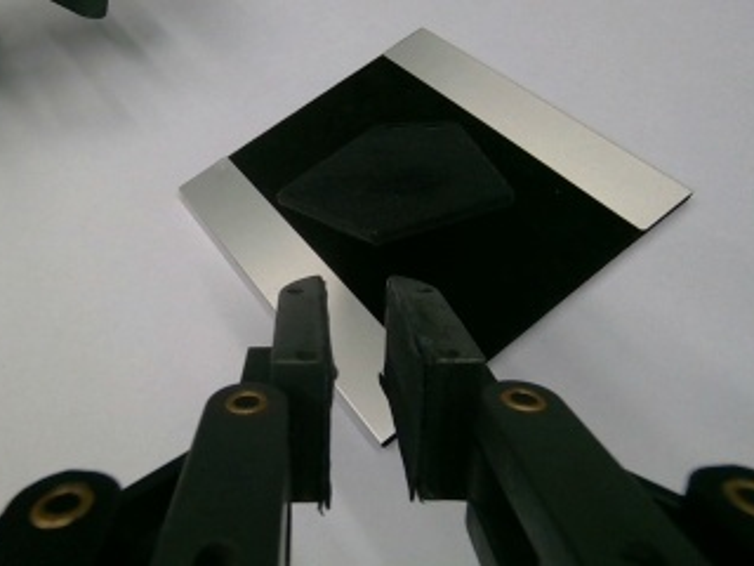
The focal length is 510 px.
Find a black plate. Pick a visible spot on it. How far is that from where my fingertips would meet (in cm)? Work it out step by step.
Where the fingertips would meet: pixel (353, 312), depth ≈ 11.2 cm
Black plate: pixel (439, 206), depth ≈ 22.3 cm
Ahead = object depth - fingertip depth = 22.3 - 11.2 = 11.1 cm
Right of the fingertips ≈ 4.6 cm
Down from the fingertips ≈ -4.0 cm
Distance = √(ahead² + right² + down²) = √(11.1² + 4.6² + (-4.0)²) = 12.7 cm
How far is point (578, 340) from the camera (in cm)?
19.0
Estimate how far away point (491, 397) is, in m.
0.071
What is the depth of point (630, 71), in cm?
24.7
